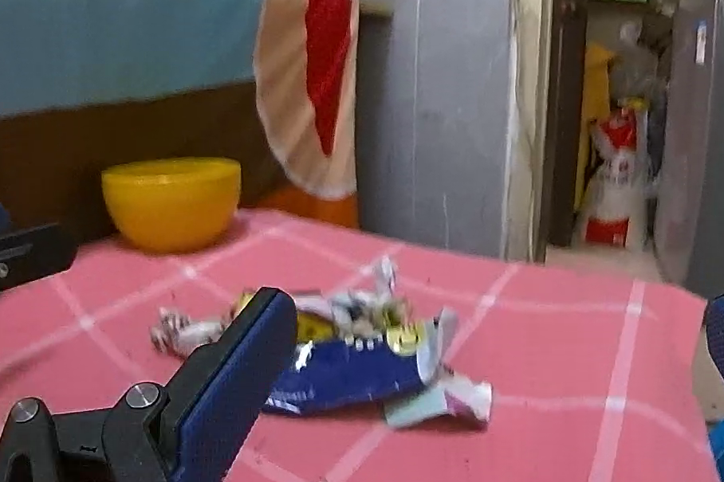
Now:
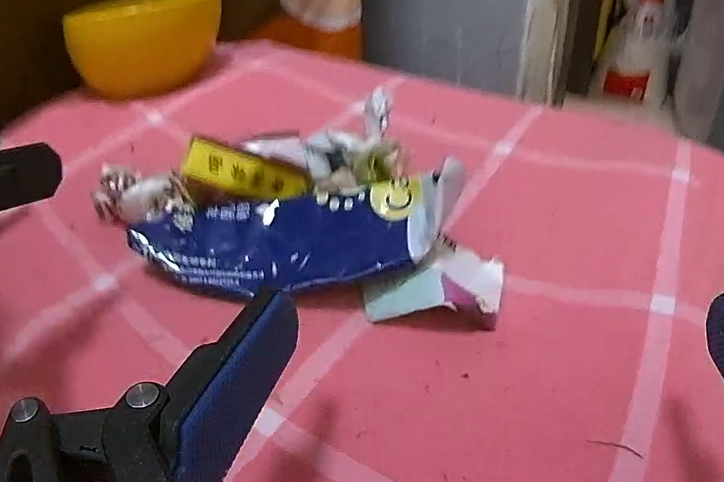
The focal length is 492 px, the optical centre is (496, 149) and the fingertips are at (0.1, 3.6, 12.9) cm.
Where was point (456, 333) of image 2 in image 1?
[457, 434]
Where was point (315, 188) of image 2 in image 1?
[340, 332]
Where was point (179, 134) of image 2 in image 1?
[213, 287]
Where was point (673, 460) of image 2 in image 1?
out of view
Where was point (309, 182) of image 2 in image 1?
[335, 328]
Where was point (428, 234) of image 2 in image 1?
[433, 363]
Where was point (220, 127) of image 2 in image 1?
[249, 283]
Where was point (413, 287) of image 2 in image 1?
[423, 402]
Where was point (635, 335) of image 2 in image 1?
[593, 426]
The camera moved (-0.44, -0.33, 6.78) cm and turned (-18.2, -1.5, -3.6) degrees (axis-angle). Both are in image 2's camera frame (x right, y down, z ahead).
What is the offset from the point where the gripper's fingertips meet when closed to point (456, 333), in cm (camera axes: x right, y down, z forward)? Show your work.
Match in image 1: (457, 434)
Lens distortion: too large to triangulate
Depth by eye ≈ 16.9 cm
Right of the camera ≈ -1.5 cm
Down from the camera ≈ 6.7 cm
From the fingertips = (right, down, depth) − fingertips = (-1.5, 6.7, 16.9) − (0.1, 3.6, 12.9) = (-1.6, 3.1, 4.0) cm
Between the fingers? no
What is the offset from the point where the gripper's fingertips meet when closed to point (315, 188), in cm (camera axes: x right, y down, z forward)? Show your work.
Match in image 1: (340, 332)
Lens distortion: too large to triangulate
Depth by eye ≈ 21.3 cm
Right of the camera ≈ -8.3 cm
Down from the camera ≈ 1.8 cm
From the fingertips = (right, down, depth) − fingertips = (-8.3, 1.8, 21.3) − (0.1, 3.6, 12.9) = (-8.4, -1.8, 8.4) cm
Between the fingers? no
